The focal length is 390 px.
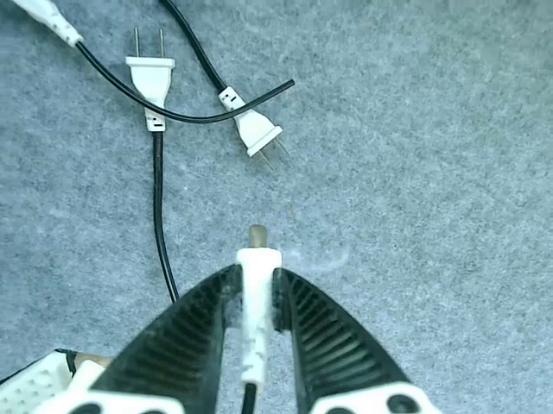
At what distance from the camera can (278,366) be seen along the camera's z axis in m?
0.280

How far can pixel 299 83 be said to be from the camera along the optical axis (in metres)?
0.229

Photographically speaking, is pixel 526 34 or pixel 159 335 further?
pixel 526 34

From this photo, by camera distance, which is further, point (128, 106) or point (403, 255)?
point (403, 255)

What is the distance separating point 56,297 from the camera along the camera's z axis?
0.243 meters

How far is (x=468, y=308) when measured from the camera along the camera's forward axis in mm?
288

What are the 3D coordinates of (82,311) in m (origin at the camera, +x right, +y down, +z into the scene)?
(-0.130, 0.066, 0.248)

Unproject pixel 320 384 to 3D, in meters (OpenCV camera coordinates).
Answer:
(0.007, 0.038, 0.083)

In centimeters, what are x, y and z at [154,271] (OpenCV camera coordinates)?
(-8.5, 4.1, 24.8)

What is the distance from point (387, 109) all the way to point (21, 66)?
8.13 inches

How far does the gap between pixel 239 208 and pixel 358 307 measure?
4.38 inches

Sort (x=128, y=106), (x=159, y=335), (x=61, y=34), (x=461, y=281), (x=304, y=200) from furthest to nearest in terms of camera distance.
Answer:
(x=461, y=281) > (x=304, y=200) > (x=128, y=106) > (x=61, y=34) > (x=159, y=335)

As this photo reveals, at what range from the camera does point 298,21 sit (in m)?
0.220

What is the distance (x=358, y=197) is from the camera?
0.253 m

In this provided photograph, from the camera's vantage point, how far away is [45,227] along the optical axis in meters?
0.231

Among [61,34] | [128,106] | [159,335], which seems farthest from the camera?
[128,106]

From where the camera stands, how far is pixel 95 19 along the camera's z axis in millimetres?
206

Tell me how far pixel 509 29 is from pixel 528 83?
0.118 ft

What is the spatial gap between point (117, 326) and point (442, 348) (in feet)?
0.764

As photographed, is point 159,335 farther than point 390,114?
No

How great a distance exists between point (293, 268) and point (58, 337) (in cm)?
15.7

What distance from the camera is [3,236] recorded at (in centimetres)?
23.0

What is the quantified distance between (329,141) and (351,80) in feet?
0.123
